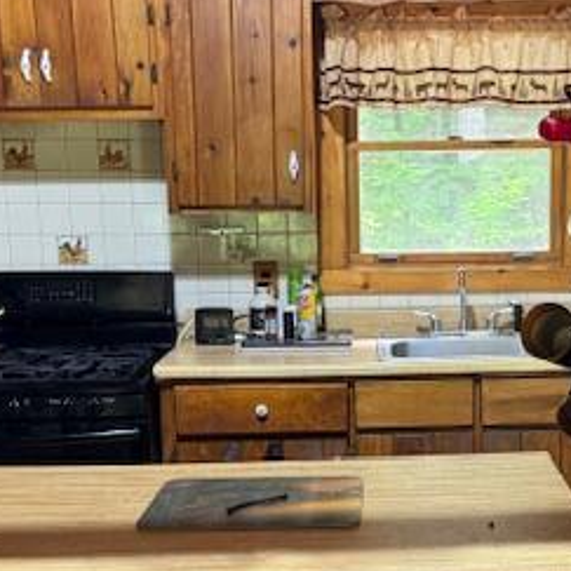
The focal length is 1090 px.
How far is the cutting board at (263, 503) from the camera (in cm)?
179.0
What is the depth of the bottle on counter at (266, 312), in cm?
372.9
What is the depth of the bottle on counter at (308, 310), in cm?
370.1
